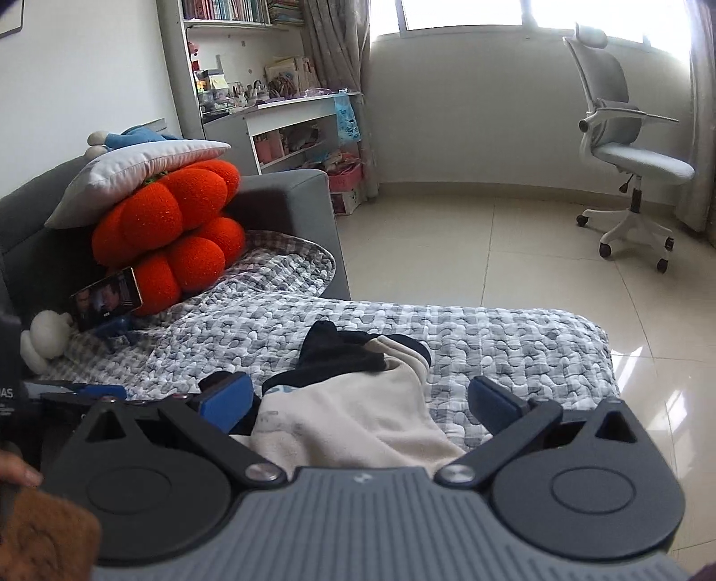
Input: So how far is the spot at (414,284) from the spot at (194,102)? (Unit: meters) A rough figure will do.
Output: 1.20 meters
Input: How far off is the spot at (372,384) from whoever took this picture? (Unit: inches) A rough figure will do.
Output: 11 inches
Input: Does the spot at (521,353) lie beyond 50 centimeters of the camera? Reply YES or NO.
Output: NO
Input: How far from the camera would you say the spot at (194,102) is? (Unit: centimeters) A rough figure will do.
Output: 110 centimeters
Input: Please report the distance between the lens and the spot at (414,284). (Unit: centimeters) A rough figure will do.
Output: 126 centimeters
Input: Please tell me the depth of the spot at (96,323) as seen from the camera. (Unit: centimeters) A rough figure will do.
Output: 48 centimeters
